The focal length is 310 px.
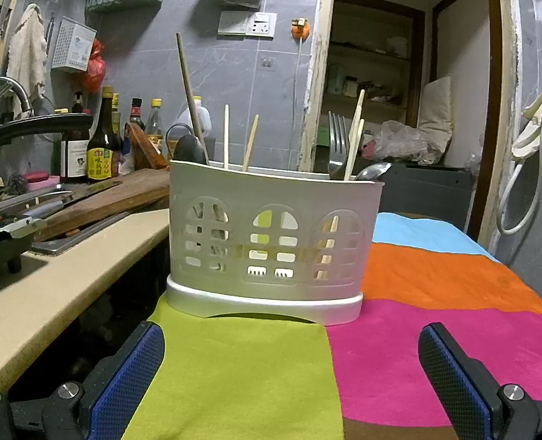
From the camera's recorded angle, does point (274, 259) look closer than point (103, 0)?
Yes

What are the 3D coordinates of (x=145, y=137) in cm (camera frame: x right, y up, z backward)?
(-32.6, 21.6, -74.2)

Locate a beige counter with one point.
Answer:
(9,299)

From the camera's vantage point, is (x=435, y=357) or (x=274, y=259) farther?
(x=274, y=259)

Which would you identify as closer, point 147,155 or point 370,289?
point 370,289

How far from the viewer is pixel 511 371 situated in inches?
7.09

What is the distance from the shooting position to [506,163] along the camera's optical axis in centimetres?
84.4

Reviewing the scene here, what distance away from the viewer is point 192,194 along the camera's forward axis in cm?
23.9

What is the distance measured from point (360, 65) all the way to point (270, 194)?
85.74 inches

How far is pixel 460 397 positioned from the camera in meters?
0.066

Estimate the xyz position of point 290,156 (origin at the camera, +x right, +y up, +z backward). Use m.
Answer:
(0.058, 0.190, -0.910)

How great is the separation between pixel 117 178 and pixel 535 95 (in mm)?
1389

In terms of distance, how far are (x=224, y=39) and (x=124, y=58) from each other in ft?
1.132

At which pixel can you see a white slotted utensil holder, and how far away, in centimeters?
[271,239], 24.0 centimeters

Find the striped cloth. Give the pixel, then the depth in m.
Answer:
[235, 400], 0.160 m

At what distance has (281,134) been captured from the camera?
89.4 centimetres

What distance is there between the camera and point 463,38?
1313 millimetres

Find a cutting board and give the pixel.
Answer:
[109,198]

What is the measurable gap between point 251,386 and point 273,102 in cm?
82.9

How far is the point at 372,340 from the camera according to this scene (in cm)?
23.9

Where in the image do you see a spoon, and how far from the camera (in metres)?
(372,171), 0.253 metres

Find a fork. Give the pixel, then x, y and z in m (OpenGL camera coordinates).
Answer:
[337, 143], at (0.063, 0.074, -0.288)

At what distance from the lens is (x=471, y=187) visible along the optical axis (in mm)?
1273
